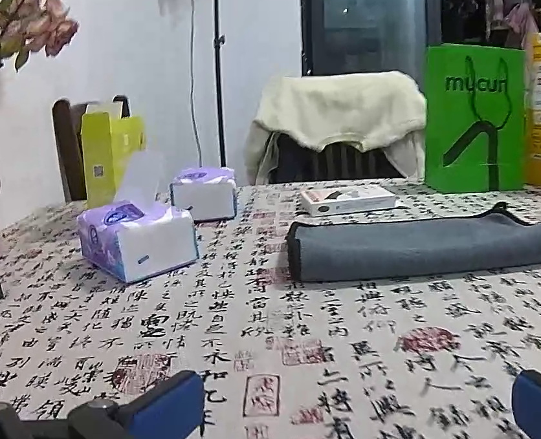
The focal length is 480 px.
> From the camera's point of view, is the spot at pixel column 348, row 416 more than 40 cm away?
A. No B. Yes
A. No
